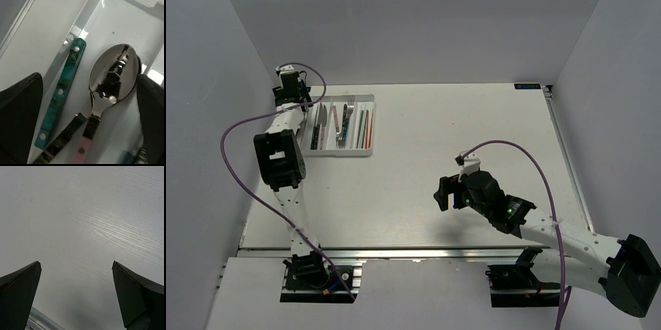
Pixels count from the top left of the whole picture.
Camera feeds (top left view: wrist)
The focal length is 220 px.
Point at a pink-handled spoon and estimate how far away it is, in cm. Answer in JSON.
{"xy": [115, 71], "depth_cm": 19.7}
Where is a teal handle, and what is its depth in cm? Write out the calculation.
Pixel: (65, 87)
Opposite edges: (40, 148), (80, 38)
Span in the image = √((80 - 40)² + (148 - 38)²) = 117 px
Real span ≈ 11.5 cm
Distance from the camera = focal length · real span / span in the image = 220 · 11.5 / 117 = 21.6 cm
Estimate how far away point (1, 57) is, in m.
0.241
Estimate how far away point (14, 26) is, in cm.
26.4
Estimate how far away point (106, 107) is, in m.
0.199
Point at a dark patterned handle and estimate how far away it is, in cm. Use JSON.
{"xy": [56, 146], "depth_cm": 20.5}
